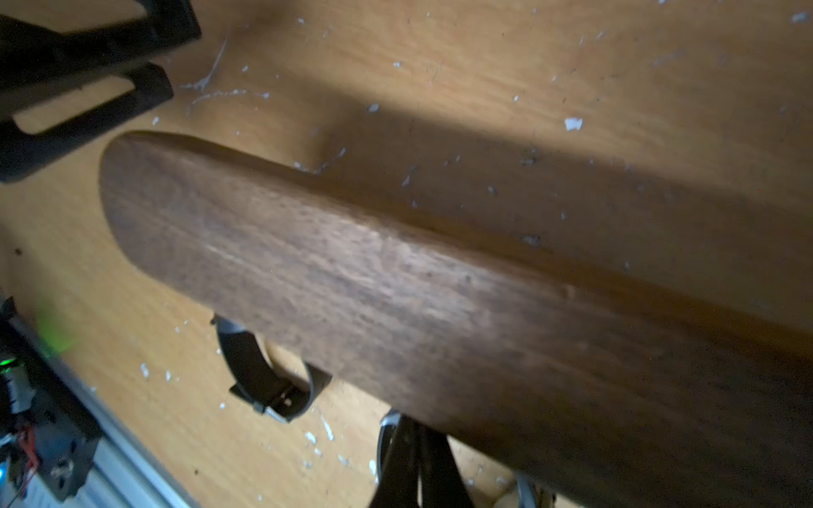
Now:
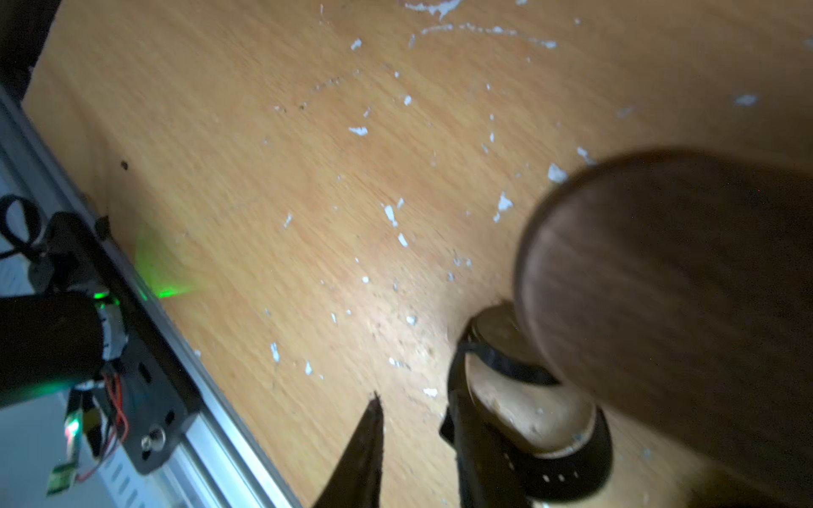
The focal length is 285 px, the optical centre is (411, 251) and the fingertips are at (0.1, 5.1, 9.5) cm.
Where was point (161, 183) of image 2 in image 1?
[46, 258]
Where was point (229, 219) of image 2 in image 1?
[97, 274]
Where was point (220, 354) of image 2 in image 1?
[109, 385]
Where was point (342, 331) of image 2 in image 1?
[184, 339]
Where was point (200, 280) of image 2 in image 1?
[86, 329]
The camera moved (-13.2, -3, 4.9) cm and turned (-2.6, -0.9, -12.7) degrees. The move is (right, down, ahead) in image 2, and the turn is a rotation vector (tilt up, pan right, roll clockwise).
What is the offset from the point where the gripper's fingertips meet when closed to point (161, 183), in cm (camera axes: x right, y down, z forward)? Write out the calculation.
Same point in image 1: (46, 258)
Lens distortion: small
Without the rotation = (46, 258) rotated by (2.6, 0.9, 12.7) degrees = (64, 166)
Parallax in x = 64 − 161 = -97 px
Pixels from centre = 64 − 411 = -347 px
Depth = (focal length × move right − pixels from centre × move ahead) ÷ parallax = (285 × (-13.2) − (-347) × 4.9) ÷ (-97) = (-3762 − (-1700.3)) ÷ (-97) = -2061.7 ÷ (-97) = 21.3 cm
Right of the camera ≈ -18.8 cm
Down from the camera ≈ -4.8 cm
From the fingertips = (right, down, depth) − fingertips = (-18.8, -4.8, 21.3) − (0.1, 5.1, 9.5) = (-18.9, -9.9, 11.8) cm
Would the fingertips close on that exact spot? no
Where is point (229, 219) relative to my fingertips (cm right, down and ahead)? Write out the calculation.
Same point in image 1: (97, 274)
Lens distortion: small
Without the rotation = (97, 274) rotated by (2.6, 0.9, 12.7) degrees = (110, 193)
Parallax in x = 110 − 229 = -119 px
Pixels from centre = 110 − 411 = -301 px
Depth = (focal length × move right − pixels from centre × move ahead) ÷ parallax = (285 × (-13.2) − (-301) × 4.9) ÷ (-119) = (-3762 − (-1474.9)) ÷ (-119) = -2287.1 ÷ (-119) = 19.2 cm
Right of the camera = (x − centre x) × depth ÷ focal length = (229 − 411) × 19.2 ÷ 285 = -12.3 cm
Down from the camera = (y − centre y) × depth ÷ focal length = (219 − 251) × 19.2 ÷ 285 = -2.2 cm
From the fingertips = (right, down, depth) − fingertips = (-12.3, -2.2, 19.2) − (0.1, 5.1, 9.5) = (-12.4, -7.3, 9.7) cm
Would the fingertips close on that exact spot? no
